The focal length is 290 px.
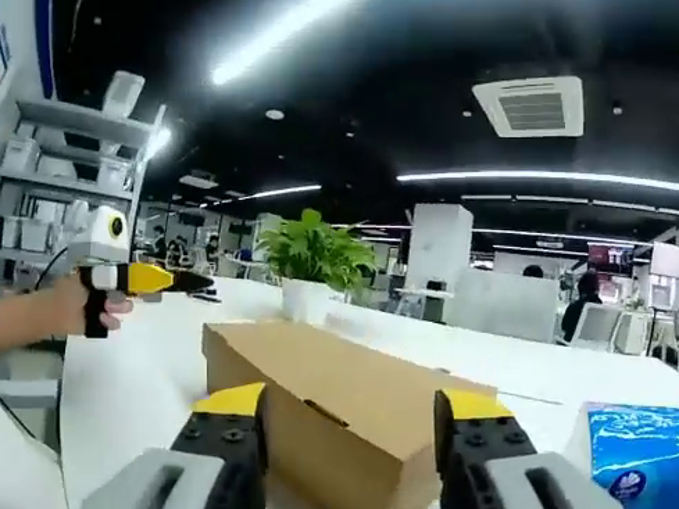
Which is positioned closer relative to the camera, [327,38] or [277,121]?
[327,38]

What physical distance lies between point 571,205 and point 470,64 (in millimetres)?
3975

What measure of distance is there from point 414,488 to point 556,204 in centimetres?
581.0

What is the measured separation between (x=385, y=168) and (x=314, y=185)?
1.599 meters

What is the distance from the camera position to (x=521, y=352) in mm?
695

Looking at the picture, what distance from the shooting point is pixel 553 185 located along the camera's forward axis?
3.689m

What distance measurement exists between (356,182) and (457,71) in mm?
3204

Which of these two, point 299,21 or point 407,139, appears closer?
point 299,21

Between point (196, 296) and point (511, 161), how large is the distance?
378.8 centimetres

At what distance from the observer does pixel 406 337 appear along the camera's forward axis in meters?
0.819

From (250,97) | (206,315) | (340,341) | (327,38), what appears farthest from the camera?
(250,97)

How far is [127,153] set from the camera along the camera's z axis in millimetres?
2534

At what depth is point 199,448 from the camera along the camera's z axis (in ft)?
0.201

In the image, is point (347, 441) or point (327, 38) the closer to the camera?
point (347, 441)

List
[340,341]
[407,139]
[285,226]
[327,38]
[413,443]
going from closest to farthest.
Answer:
[413,443]
[340,341]
[285,226]
[327,38]
[407,139]

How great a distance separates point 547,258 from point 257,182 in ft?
19.524

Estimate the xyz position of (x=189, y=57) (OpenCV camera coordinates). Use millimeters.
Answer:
(-1459, -1918, 2071)

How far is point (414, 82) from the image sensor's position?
2.263 m

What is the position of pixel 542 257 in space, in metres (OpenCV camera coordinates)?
(4.028, 0.035, 4.805)

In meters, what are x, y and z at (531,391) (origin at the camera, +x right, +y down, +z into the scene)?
(0.348, 0.249, 0.403)

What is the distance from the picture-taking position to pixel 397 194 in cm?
534.8

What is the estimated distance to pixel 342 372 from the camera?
23.6 cm

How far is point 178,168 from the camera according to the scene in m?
4.864
